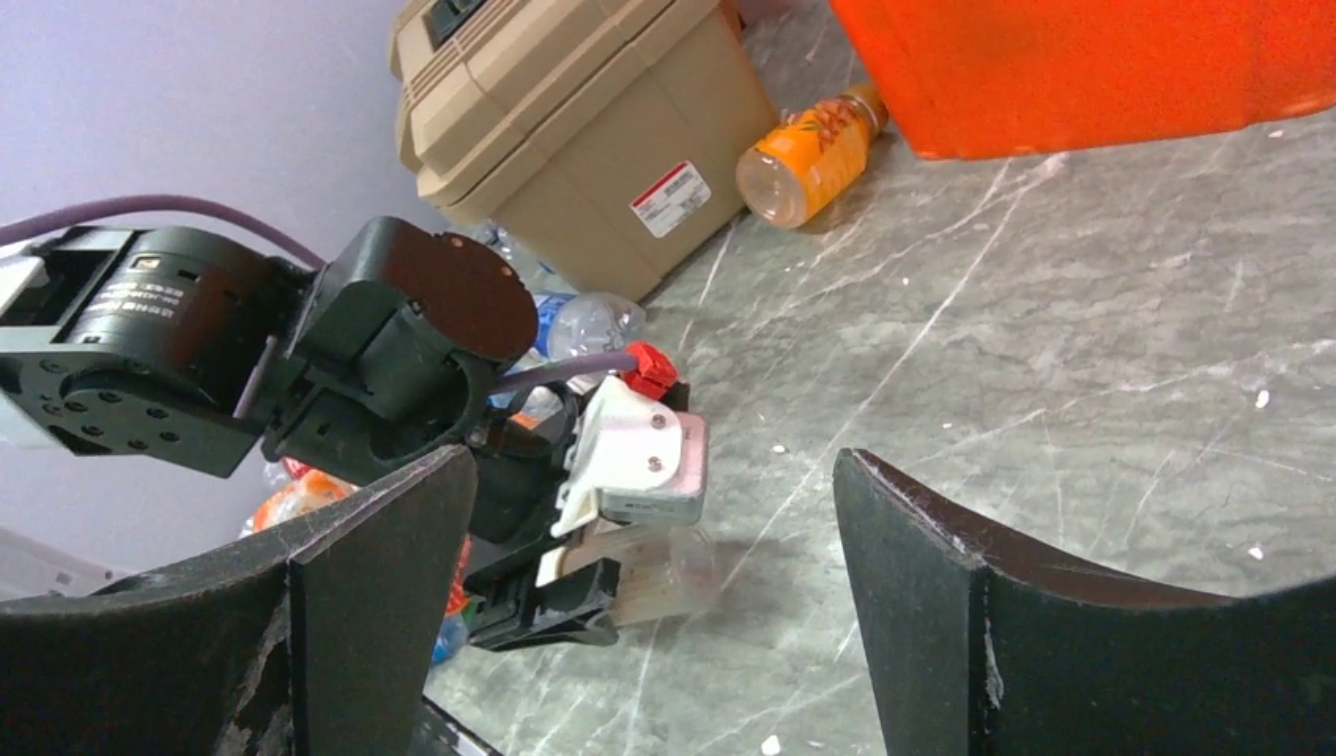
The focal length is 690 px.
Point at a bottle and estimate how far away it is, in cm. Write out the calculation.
Location: (799, 166)
Opposite edges: (791, 119), (844, 189)
Size in the image = √((844 − 791)² + (189 − 119)²) = 88 px
Physical size ≈ 6.0 cm
Depth = focal length × physical size ÷ size in the image = 690 × 6.0 ÷ 88 = 47.0 cm
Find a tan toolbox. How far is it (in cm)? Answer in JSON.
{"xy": [586, 109], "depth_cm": 43.8}
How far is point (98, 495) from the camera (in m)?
0.677
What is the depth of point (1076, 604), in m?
0.061
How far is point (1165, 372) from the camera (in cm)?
31.3
